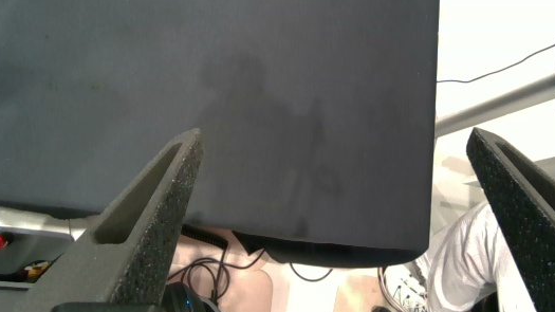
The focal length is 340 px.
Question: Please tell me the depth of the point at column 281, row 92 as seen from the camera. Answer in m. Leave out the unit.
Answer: 0.362

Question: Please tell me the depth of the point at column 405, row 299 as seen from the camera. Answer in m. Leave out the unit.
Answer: 1.011

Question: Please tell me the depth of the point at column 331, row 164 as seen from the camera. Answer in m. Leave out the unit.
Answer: 0.362

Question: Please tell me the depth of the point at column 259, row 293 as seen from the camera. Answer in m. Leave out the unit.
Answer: 1.014

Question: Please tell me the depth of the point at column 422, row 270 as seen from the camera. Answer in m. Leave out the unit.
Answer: 0.996

